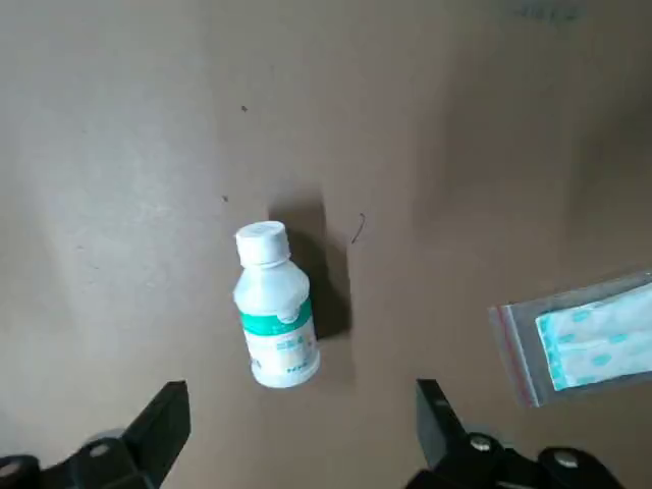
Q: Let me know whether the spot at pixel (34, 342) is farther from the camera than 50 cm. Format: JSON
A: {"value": false}
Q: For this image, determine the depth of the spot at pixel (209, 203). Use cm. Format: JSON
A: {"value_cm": 25.0}
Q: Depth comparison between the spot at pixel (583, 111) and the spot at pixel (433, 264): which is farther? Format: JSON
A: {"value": "spot at pixel (433, 264)"}
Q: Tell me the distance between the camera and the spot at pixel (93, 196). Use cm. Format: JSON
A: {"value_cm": 25.6}
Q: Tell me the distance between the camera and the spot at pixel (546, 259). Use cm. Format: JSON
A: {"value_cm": 24.1}
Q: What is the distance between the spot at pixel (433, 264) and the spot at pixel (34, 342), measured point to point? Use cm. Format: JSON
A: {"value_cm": 31.4}
